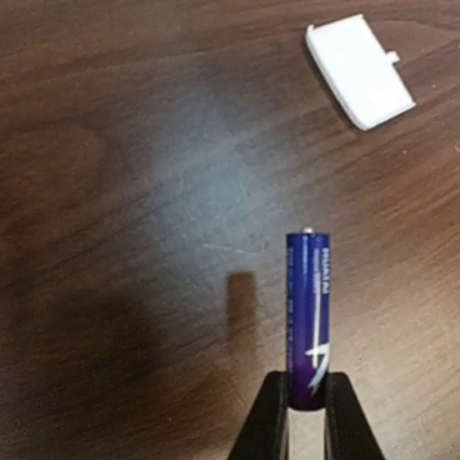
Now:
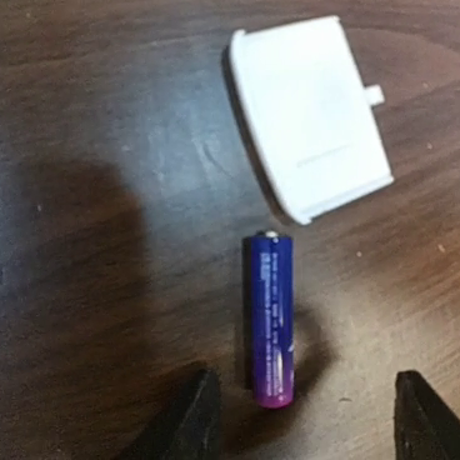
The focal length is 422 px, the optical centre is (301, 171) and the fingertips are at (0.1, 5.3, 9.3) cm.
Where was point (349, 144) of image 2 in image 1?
[384, 86]
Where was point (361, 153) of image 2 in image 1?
[392, 90]
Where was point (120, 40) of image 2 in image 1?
[241, 39]
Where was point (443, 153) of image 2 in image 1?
[443, 89]
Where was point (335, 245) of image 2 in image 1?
[388, 147]
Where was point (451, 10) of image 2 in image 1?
[430, 3]
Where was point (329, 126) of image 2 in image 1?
[370, 76]
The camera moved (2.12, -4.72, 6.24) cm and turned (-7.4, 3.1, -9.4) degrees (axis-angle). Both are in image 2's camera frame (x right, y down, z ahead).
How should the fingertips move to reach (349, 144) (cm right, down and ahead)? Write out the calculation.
In image 1: (384, 86)
Lens distortion: small
Without the rotation = (384, 86) rotated by (7.4, -3.1, 9.4) degrees = (380, 42)
Parallax in y = 42 − 144 = -102 px
Pixels from centre = 42 − 171 = -129 px
Depth = (focal length × move down − pixels from centre × move ahead) / parallax = (422 × (-4.72) − (-129) × 6.24) / (-102) = (-1991.84 − (-804.96)) / (-102) = -1186.88 / (-102) = 11.6 cm
Right of the camera = (x − centre x) × depth / focal length = (349 − 301) × 11.6 / 422 = 1.3 cm
Down from the camera = (y − centre y) × depth / focal length = (144 − 171) × 11.6 / 422 = -0.7 cm
From the fingertips = (right, down, depth) − fingertips = (1.3, -0.7, 11.6) − (0.1, 5.3, 9.3) = (1.2, -6.0, 2.3) cm
Is that point where the fingertips would close? no
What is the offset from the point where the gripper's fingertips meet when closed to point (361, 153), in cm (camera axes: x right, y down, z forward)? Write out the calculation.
In image 1: (392, 90)
Lens distortion: small
Without the rotation = (392, 90) rotated by (7.4, -3.1, 9.4) degrees = (388, 48)
Parallax in y = 48 − 153 = -105 px
Pixels from centre = 48 − 171 = -123 px
Depth = (focal length × move down − pixels from centre × move ahead) / parallax = (422 × (-4.72) − (-123) × 6.24) / (-105) = (-1991.84 − (-767.52)) / (-105) = -1224.32 / (-105) = 11.7 cm
Right of the camera = (x − centre x) × depth / focal length = (361 − 301) × 11.7 / 422 = 1.7 cm
Down from the camera = (y − centre y) × depth / focal length = (153 − 171) × 11.7 / 422 = -0.5 cm
From the fingertips = (right, down, depth) − fingertips = (1.7, -0.5, 11.7) − (0.1, 5.3, 9.3) = (1.6, -5.8, 2.4) cm
Is that point where the fingertips would close? no
